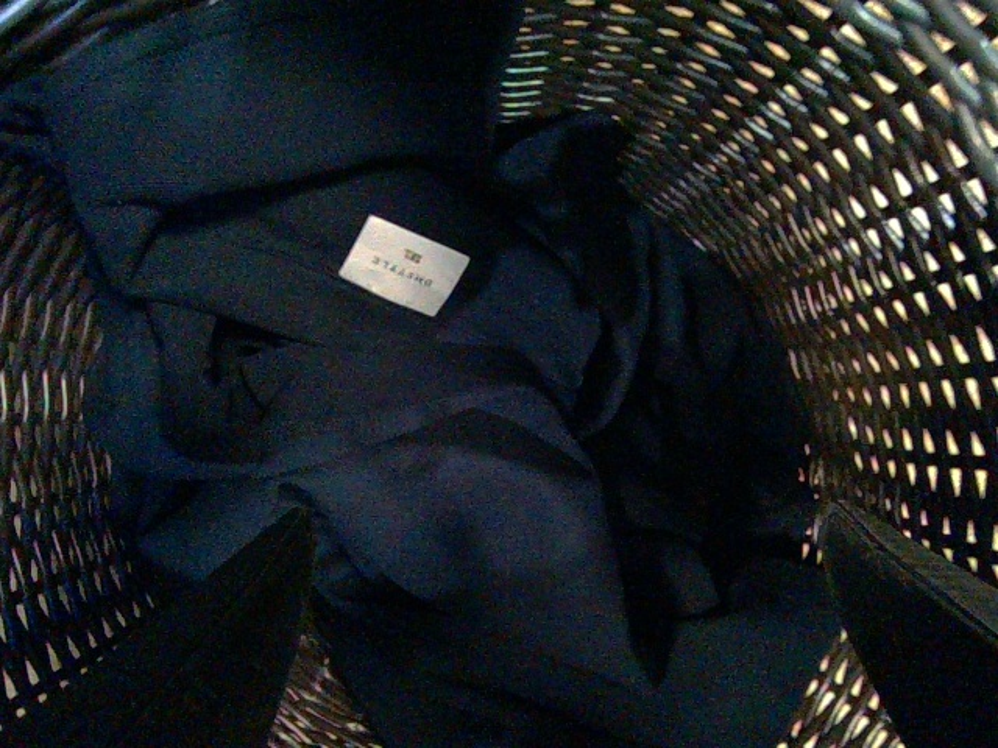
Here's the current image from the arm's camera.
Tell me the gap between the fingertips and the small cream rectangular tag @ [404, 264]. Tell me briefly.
Estimated at 131 mm.

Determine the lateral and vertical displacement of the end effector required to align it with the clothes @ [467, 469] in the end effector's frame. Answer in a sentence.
Go 19 mm to the left and 57 mm down.

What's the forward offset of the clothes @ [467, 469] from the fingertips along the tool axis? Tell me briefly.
Roughly 86 mm ahead of the tips.

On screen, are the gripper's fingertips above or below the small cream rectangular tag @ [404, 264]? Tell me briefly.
In the 2D image, the gripper's fingertips are below the small cream rectangular tag @ [404, 264].

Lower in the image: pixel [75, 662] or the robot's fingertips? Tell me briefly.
In the image, pixel [75, 662] appears lower than the robot's fingertips.

